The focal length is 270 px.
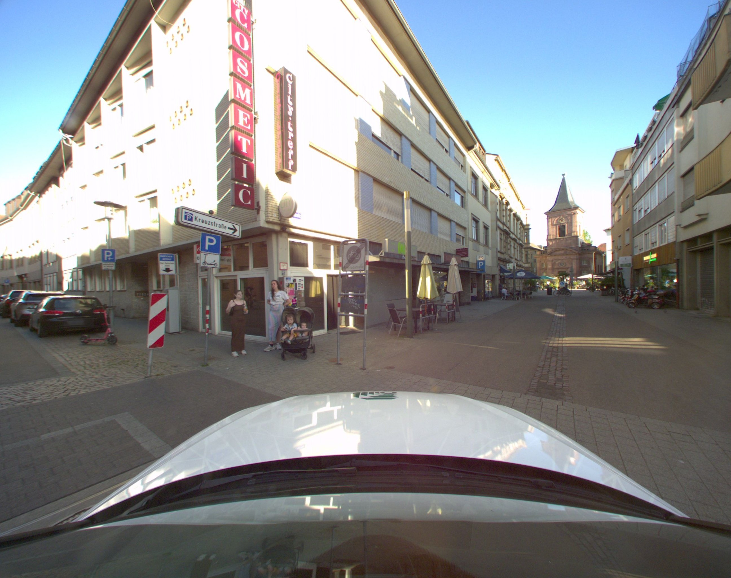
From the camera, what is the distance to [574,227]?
7342 cm

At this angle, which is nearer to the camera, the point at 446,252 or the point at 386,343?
the point at 386,343

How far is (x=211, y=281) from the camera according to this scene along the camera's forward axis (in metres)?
9.33

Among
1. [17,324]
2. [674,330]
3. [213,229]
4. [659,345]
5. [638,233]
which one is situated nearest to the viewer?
[213,229]

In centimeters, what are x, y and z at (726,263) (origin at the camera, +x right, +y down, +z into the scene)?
(1507, -100, 1158)

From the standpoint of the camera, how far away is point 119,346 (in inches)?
326

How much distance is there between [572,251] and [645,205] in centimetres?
6193

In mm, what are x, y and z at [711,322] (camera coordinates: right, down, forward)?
(12897, 1319, 10363)

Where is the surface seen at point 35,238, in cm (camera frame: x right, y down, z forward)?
(-3861, -559, 3147)

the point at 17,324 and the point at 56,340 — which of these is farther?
the point at 17,324

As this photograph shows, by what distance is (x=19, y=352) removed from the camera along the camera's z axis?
718cm

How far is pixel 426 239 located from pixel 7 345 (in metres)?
15.9

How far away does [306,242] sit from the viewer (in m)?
8.62

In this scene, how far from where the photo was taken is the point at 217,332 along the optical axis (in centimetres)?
934

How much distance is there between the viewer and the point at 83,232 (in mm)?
18798

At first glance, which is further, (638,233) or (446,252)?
(638,233)

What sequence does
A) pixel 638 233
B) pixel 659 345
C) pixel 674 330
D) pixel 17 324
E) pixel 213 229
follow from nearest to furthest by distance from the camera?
pixel 213 229, pixel 659 345, pixel 674 330, pixel 17 324, pixel 638 233

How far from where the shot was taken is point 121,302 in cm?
1574

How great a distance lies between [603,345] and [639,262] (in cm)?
2363

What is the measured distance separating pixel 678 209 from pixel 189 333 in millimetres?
23856

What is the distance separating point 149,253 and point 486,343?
13.5m

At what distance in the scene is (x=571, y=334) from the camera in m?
8.62

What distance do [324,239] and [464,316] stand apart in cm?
814
